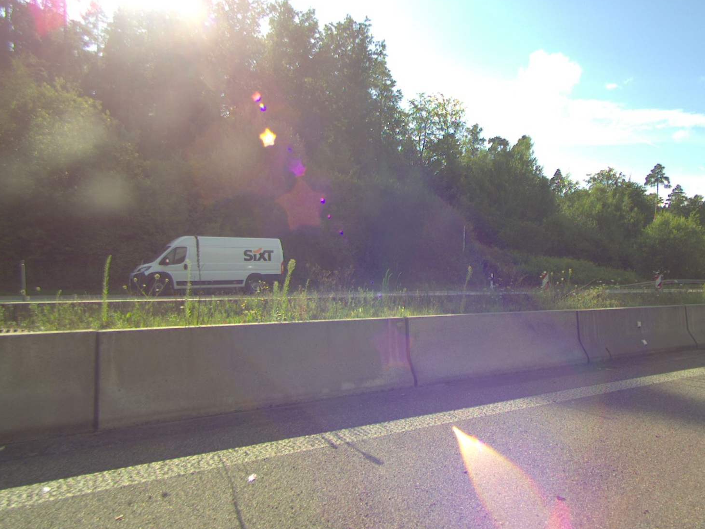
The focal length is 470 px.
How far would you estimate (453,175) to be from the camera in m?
63.7

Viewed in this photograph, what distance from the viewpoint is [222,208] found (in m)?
26.8

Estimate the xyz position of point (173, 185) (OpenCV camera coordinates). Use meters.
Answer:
(-10.30, -4.35, 27.44)

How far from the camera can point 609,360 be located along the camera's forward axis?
7746mm

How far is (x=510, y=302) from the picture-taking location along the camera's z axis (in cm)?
787

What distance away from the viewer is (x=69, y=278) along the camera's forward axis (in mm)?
22816

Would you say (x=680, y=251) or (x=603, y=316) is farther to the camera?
(x=680, y=251)

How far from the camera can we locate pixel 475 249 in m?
40.6

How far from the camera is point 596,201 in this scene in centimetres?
7491

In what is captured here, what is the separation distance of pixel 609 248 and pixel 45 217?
223ft

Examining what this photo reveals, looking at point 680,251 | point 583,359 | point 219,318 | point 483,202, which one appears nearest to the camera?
point 219,318

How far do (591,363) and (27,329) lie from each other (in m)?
7.61

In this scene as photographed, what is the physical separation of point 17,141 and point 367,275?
1983 cm

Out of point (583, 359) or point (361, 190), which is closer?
point (583, 359)

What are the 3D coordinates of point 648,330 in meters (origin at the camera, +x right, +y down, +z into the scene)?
(5.65, 1.20, 8.92)

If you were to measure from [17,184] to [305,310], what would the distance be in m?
21.2

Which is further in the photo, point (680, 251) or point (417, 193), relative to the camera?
point (680, 251)

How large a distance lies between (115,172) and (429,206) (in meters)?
21.3

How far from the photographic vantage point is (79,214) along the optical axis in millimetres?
23662

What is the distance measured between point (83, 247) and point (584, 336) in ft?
76.0

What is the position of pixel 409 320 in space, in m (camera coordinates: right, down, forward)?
(0.74, 0.70, 6.15)

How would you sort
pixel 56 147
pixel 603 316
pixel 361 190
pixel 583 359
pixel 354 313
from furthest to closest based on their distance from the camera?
pixel 361 190
pixel 56 147
pixel 603 316
pixel 583 359
pixel 354 313

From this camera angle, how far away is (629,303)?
8829 millimetres
